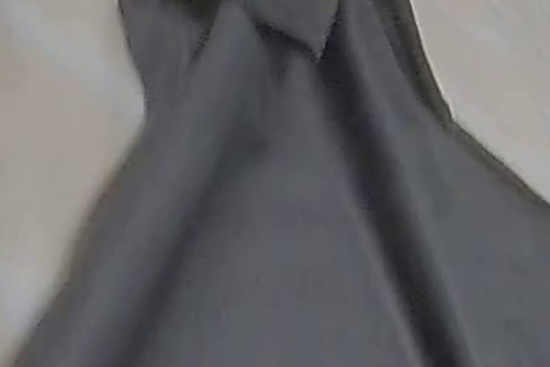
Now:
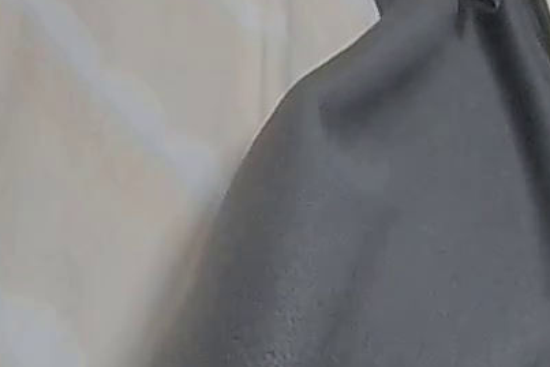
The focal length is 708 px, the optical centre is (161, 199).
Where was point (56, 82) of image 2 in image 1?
out of view
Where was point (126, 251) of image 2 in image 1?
out of view
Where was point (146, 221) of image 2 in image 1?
out of view
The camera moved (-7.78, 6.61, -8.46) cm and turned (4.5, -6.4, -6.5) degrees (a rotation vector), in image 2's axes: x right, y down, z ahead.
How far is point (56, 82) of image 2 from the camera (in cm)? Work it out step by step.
Same point in image 1: out of view, so can't triangulate
Depth by eye ≈ 19.6 cm
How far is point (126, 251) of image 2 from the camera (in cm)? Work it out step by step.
Same point in image 1: out of view, so can't triangulate
Depth by eye ≈ 17.9 cm
